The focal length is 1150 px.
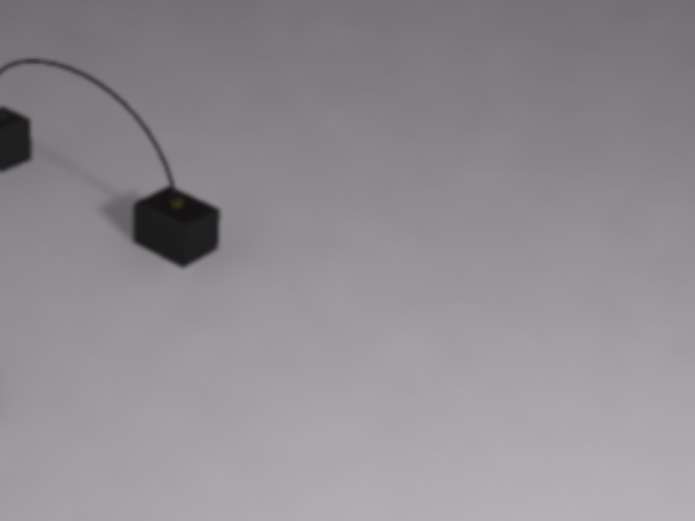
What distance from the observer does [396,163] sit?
159.6 cm

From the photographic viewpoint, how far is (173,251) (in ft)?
4.305

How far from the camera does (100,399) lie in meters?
1.101

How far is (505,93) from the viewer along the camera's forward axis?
6.025ft
